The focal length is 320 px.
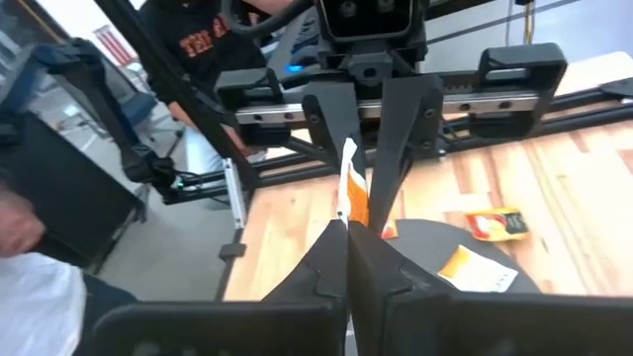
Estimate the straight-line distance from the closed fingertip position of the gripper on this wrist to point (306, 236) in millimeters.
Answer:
504

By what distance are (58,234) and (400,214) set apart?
7.465 ft

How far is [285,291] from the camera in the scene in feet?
0.200

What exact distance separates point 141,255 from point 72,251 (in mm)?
440

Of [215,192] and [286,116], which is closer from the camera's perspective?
[286,116]

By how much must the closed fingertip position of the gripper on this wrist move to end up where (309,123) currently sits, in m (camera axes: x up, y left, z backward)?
(0.052, 0.013, -0.078)

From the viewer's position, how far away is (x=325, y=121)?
16.6 cm

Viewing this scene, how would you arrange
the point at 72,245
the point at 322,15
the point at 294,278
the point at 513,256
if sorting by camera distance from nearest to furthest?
the point at 294,278 → the point at 322,15 → the point at 513,256 → the point at 72,245

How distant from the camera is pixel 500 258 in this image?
17.47 inches

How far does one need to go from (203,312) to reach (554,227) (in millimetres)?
543

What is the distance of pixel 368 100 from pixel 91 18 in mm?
4082

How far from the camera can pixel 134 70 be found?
3.155 meters

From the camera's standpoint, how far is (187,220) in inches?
84.81

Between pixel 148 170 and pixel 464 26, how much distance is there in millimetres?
2609

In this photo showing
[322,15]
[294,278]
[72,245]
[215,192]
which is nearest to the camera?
[294,278]

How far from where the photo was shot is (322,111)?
0.168 metres

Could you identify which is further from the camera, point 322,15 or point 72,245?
point 72,245

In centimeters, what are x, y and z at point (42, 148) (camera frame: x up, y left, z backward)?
(19.0, 166.4, -194.8)

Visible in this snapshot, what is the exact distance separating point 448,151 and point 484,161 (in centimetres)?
6.5

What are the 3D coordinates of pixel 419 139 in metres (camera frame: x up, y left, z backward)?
(0.022, -0.060, -0.179)

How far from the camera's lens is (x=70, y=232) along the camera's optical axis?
2.052 m

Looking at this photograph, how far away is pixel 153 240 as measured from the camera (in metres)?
2.147

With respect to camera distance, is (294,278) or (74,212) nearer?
(294,278)

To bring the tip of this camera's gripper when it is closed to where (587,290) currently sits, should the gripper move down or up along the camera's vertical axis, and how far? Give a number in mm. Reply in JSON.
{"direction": "down", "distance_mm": 115}

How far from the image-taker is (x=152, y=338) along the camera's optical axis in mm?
35

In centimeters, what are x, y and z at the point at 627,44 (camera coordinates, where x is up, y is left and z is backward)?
(72.5, -167.8, -170.1)

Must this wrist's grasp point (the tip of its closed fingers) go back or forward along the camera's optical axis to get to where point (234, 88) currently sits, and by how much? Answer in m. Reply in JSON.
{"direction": "forward", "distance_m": 0.071}
